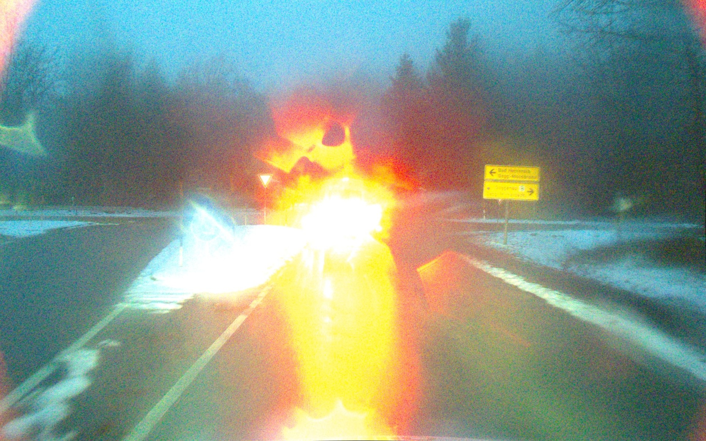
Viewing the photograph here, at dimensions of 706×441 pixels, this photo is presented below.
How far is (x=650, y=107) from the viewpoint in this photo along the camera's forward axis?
16850 millimetres

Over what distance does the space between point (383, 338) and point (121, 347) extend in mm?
2973

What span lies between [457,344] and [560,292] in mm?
4604

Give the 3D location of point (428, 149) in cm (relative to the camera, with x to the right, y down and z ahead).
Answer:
(808, -744, 6867)

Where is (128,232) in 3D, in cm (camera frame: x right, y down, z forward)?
(-438, 29, 1132)

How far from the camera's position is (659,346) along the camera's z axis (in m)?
7.05

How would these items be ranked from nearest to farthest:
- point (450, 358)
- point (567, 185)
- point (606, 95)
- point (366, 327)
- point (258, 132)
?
point (450, 358) < point (366, 327) < point (606, 95) < point (567, 185) < point (258, 132)

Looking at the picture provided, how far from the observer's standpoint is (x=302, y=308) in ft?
29.7

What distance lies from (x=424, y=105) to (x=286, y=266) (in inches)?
2238

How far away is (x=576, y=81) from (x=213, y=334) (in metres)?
17.6

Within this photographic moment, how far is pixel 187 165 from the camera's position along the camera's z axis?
38.6ft

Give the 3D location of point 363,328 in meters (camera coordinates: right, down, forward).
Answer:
(0.06, 1.41, 7.84)

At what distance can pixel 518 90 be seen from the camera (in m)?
24.1

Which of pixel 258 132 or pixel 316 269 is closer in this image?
pixel 316 269

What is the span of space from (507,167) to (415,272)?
1135cm

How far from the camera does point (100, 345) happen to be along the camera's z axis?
6.45 m

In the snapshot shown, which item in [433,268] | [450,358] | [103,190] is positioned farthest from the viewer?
[103,190]

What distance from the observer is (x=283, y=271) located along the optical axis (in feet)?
46.8

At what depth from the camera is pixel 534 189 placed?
2433 centimetres

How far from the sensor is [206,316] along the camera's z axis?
27.4 ft

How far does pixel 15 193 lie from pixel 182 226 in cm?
4645

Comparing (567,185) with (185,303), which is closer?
(185,303)

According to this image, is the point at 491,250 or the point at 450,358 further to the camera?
the point at 491,250
